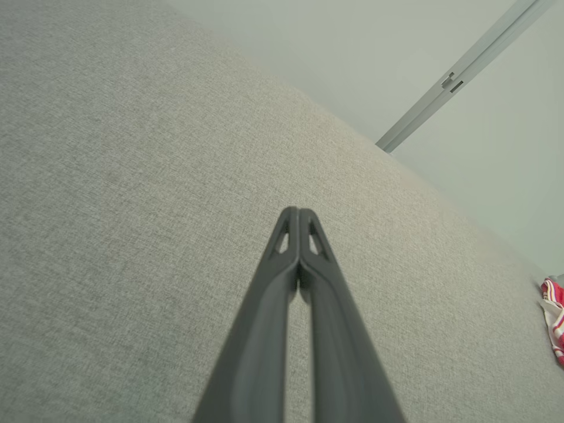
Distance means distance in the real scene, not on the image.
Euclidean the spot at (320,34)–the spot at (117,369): 28 inches.
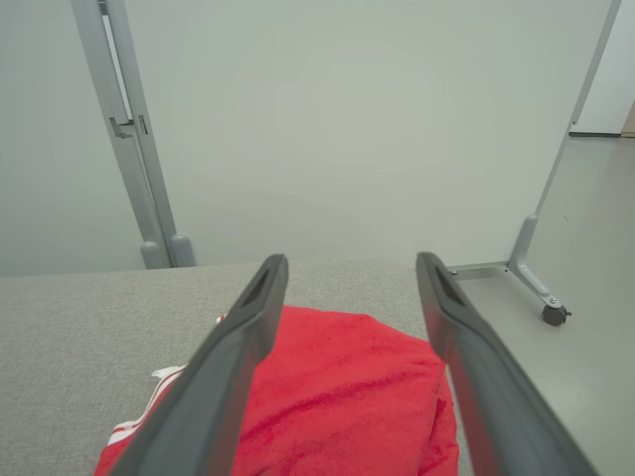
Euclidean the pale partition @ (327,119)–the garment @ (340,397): 22 inches.
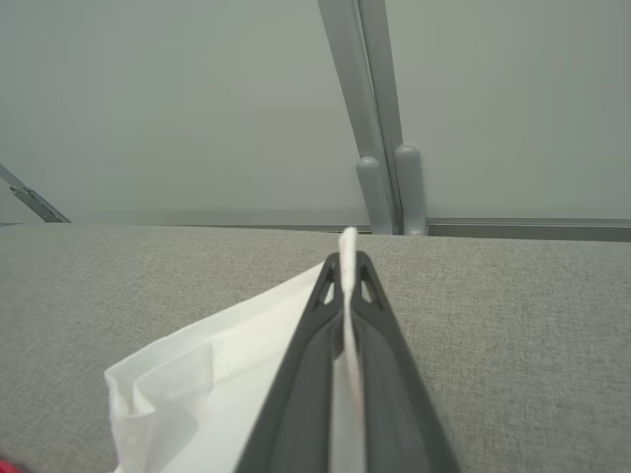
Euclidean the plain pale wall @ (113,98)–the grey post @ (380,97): 18 inches.
